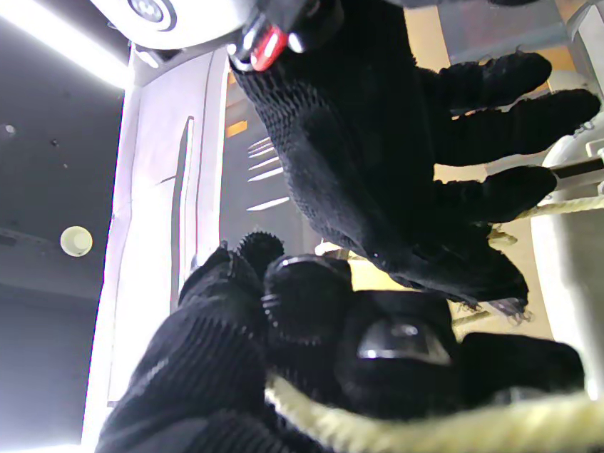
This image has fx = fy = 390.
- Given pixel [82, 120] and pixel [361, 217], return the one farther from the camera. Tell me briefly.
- pixel [82, 120]
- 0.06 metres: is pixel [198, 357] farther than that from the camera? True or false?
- True
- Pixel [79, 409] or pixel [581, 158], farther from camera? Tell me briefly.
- Looks like pixel [79, 409].
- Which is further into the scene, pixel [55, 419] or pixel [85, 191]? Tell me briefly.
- Pixel [85, 191].
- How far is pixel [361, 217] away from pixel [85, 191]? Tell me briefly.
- Estimated: 2.25 metres.
